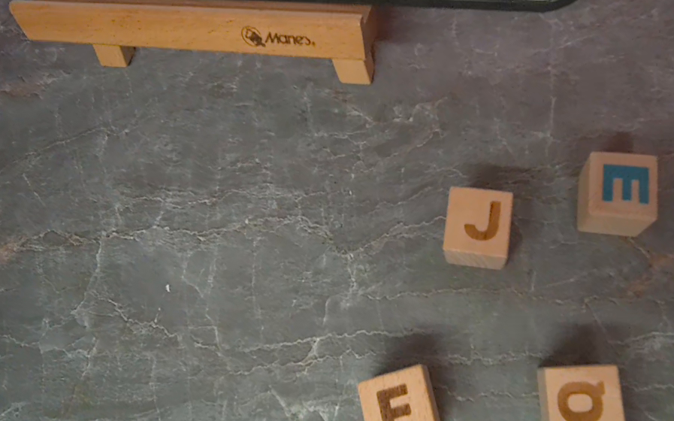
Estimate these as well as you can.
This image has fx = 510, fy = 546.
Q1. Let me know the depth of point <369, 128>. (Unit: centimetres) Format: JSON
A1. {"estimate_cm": 28.5}

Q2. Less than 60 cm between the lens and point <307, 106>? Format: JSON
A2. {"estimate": true}

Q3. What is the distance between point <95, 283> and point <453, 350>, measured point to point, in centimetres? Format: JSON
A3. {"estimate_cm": 20.1}

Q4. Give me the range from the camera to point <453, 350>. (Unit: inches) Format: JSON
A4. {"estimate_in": 9.5}

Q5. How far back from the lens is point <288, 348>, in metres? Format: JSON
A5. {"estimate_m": 0.263}

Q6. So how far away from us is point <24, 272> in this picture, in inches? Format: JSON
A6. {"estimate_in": 12.4}

